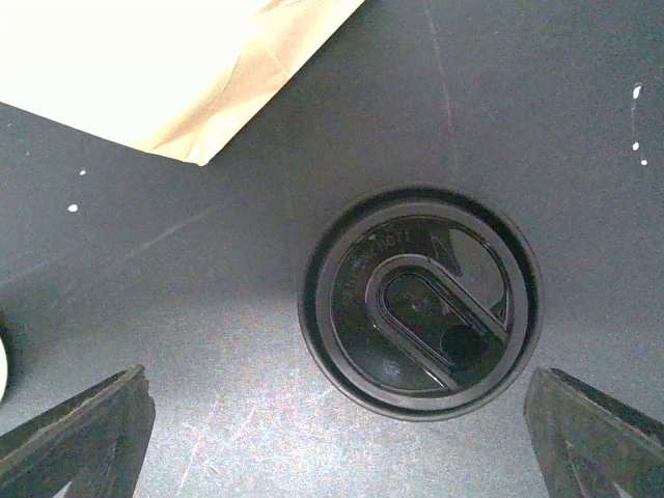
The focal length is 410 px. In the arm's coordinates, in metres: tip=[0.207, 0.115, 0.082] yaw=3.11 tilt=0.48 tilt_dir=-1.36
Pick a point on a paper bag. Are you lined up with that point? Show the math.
Paper bag: pixel (164, 78)
Where the gripper would land: (355, 347)
Offset right in the picture ≈ -0.055 m
Offset up in the picture ≈ 0.084 m
Picture right, in the arm's axes = (cos(yaw), sin(yaw)) = (cos(3.11), sin(3.11)) = (-1.000, 0.032)
Picture up, in the arm's axes = (-sin(yaw), cos(yaw)) = (-0.032, -1.000)
Move = offset right × picture right + offset up × picture up = -0.055 × (-1.000, 0.032) + 0.084 × (-0.032, -1.000) = (0.052, -0.086) m
New position = tip + move = (0.207, 0.115) + (0.052, -0.086) = (0.259, 0.029) m
Length of the move = √(0.052² + (-0.086)²) = 0.100 m
Lined up (within 0.02 m)? 0.100 ≥ 0.02, so no
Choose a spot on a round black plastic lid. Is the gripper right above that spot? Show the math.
Round black plastic lid: pixel (420, 293)
Where the gripper would land: (355, 347)
Offset right in the picture ≈ 0.022 m
Offset up in the picture ≈ 0.019 m
Picture right, in the arm's axes = (cos(yaw), sin(yaw)) = (cos(3.11), sin(3.11)) = (-1.000, 0.032)
Picture up, in the arm's axes = (-sin(yaw), cos(yaw)) = (-0.032, -1.000)
Move = offset right × picture right + offset up × picture up = 0.022 × (-1.000, 0.032) + 0.019 × (-0.032, -1.000) = (-0.023, -0.018) m
New position = tip + move = (0.207, 0.115) + (-0.023, -0.018) = (0.184, 0.097) m
Length of the move = √((-0.023)² + (-0.018)²) = 0.029 m
Lined up (within 0.02 m)? 0.029 ≥ 0.02, so no
